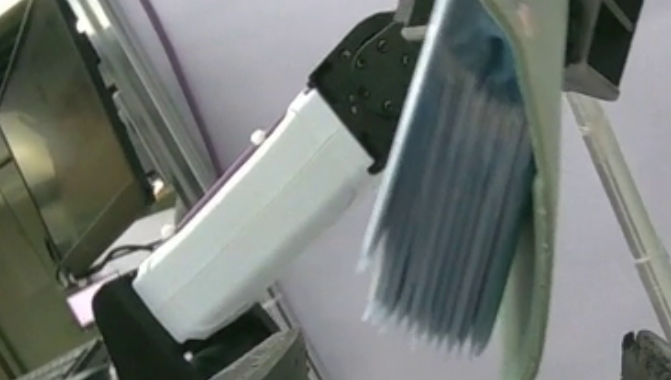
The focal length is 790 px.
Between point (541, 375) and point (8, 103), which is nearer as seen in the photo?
point (541, 375)

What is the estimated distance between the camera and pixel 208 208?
45.7cm

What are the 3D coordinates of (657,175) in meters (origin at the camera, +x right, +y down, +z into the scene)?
(0.284, -0.014, 0.667)

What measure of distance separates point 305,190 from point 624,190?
24.9cm

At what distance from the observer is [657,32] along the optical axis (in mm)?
647

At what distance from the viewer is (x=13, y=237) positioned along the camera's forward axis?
16.933ft

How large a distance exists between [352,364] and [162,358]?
387 millimetres

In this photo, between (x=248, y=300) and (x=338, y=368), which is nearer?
(x=248, y=300)

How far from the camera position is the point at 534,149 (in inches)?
5.18

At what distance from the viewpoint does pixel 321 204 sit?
1.373 ft

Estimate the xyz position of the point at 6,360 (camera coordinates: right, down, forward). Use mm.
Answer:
(-2009, 1078, 5264)

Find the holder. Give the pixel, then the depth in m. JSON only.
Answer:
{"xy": [468, 178], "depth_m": 0.136}

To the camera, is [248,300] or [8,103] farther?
[8,103]

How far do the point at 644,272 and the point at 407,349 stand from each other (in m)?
0.317

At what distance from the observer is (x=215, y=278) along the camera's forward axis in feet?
1.515

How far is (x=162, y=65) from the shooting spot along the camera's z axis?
0.837 meters

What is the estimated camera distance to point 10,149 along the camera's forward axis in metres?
0.953
